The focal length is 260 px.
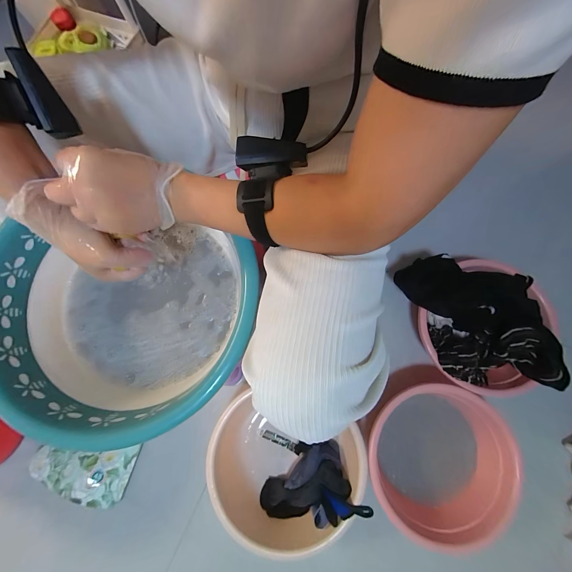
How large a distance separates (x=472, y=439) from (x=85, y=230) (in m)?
0.80

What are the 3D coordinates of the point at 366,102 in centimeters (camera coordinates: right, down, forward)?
(5.2, -11.7, 16.0)

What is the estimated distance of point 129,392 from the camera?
0.40 meters

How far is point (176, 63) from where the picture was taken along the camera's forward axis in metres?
0.37

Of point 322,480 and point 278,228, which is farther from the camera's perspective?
point 322,480

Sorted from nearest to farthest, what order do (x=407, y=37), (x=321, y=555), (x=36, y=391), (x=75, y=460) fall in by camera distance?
(x=407, y=37) → (x=36, y=391) → (x=75, y=460) → (x=321, y=555)

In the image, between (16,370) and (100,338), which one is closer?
(16,370)

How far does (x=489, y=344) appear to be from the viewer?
56.8 cm

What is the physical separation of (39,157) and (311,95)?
0.29m

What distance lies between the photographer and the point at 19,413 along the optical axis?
12.19 inches

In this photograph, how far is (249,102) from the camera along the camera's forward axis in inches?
12.29

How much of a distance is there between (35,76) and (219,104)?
7.91 inches

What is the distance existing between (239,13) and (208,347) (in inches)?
14.84

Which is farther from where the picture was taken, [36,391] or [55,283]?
[55,283]

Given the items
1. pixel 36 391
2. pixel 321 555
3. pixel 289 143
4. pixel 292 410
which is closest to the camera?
pixel 292 410

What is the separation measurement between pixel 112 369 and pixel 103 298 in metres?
0.12

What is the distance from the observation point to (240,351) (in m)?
0.32

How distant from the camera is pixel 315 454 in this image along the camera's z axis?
57.6 cm

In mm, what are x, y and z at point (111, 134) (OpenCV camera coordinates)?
(-256, -224, 378)

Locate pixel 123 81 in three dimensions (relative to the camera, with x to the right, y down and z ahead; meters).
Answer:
(-0.222, -0.279, 0.350)

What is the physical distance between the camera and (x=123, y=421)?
32.3 cm

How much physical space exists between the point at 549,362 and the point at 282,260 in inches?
25.01

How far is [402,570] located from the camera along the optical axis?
74.5 centimetres
